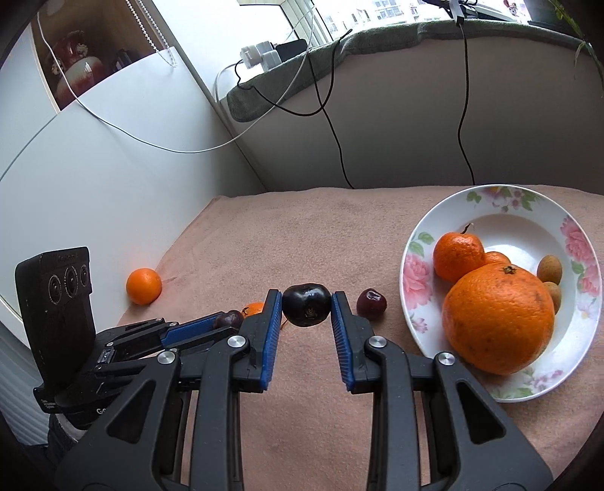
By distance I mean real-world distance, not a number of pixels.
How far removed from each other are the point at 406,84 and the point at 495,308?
1.090 ft

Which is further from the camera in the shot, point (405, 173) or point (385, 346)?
point (405, 173)

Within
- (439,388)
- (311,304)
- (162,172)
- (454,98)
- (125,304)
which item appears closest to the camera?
(439,388)

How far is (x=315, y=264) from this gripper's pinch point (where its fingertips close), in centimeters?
11.2

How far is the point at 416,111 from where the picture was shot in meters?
0.29

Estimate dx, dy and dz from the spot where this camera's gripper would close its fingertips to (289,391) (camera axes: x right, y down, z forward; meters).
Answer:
(-0.012, 0.085, 0.026)

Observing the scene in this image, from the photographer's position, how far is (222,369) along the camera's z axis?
63 millimetres

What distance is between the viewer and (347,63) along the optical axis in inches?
11.12

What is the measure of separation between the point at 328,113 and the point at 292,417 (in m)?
0.43

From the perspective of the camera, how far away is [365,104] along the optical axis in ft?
1.07

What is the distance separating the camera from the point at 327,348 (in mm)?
171

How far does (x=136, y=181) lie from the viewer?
351mm

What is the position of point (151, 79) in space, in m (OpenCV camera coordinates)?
(-0.321, -0.335, 0.325)

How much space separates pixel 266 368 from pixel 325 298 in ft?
0.19

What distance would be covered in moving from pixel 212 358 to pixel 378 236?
19.8cm

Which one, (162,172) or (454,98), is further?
(162,172)

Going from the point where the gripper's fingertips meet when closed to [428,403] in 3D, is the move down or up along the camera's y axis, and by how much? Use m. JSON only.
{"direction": "down", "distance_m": 0.024}

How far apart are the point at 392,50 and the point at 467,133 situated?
172 mm

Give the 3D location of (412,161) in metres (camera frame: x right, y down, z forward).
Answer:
(0.191, -0.135, 0.359)

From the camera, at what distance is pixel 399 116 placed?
0.31 meters

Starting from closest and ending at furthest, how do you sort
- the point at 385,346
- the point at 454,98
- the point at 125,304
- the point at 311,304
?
the point at 385,346, the point at 311,304, the point at 454,98, the point at 125,304

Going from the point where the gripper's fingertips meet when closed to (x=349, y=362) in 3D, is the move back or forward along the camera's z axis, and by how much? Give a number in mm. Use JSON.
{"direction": "back", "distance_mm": 56}

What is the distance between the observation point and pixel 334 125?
38.0 cm

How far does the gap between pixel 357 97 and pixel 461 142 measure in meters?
0.18

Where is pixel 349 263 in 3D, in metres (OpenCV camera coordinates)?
(0.044, 0.023, 0.220)

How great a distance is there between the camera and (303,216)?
30.1cm

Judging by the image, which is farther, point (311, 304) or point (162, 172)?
point (162, 172)
